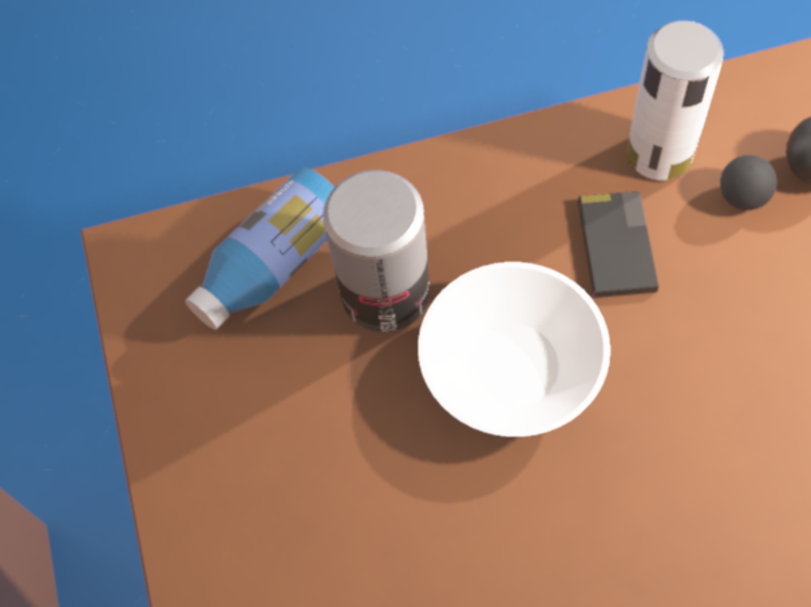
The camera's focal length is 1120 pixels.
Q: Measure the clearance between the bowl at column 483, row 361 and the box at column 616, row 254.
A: 2.9 cm.
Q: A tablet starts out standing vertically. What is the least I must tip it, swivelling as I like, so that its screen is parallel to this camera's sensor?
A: 63 degrees.
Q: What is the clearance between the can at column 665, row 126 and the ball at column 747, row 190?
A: 2.6 cm.
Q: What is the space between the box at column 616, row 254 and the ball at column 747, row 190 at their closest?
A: 6.1 cm.
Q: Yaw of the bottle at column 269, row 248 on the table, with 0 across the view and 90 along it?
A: 50 degrees.
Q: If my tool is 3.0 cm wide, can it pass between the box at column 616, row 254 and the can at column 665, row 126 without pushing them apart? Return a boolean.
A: False
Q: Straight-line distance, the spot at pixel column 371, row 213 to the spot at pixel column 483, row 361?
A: 15.0 cm.
